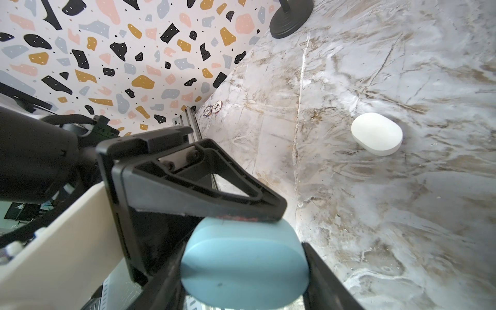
Distance from the fingertips to the light blue charging case at (245,265): 2.3 cm.
